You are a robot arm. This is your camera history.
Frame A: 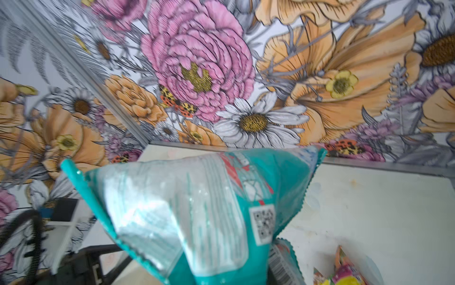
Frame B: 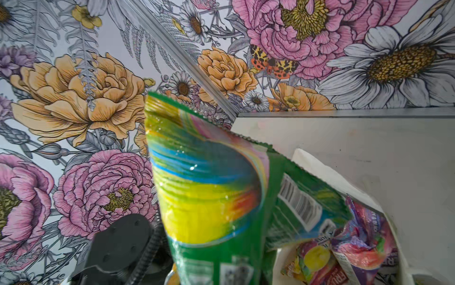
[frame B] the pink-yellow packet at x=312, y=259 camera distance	288 mm
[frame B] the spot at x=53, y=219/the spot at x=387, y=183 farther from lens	the spot at x=53, y=219
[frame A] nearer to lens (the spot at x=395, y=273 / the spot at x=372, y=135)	the spot at x=395, y=273
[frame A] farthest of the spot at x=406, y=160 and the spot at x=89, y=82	the spot at x=89, y=82
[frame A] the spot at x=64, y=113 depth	595 mm
